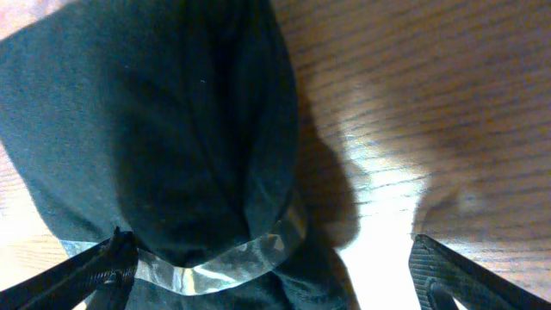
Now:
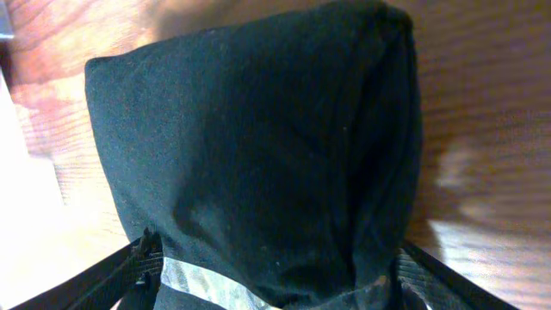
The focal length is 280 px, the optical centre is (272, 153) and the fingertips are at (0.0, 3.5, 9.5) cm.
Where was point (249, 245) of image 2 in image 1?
[135, 207]
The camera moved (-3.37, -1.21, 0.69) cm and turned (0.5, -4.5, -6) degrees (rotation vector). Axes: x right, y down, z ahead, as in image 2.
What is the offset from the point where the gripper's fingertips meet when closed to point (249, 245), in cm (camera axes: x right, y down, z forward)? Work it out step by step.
Same point in image 1: (135, 207)
Lens distortion: small
Corrected for the turn = (135, 207) rotated by (-0.5, 4.5, 6) degrees = (156, 195)
Parallax in x = 156 - 249 = -93 px
Pixels from centre = 156 - 272 = -116 px
Depth = (focal length * move right - pixels from centre * move ahead) / parallax = (280 * (-3.37) - (-116) * 0.69) / (-93) = (-943.6 - (-80.04)) / (-93) = -863.56 / (-93) = 9.3 cm
Right of the camera = (x - centre x) * depth / focal length = (249 - 272) * 9.3 / 280 = -0.8 cm
Down from the camera = (y - centre y) * depth / focal length = (245 - 153) * 9.3 / 280 = 3.1 cm
Offset = (right, down, depth) - fingertips = (-0.8, 3.1, 9.3) - (0.0, 3.5, 9.5) = (-0.8, -0.4, -0.2) cm
If I closed now, would that point be between the fingertips? yes
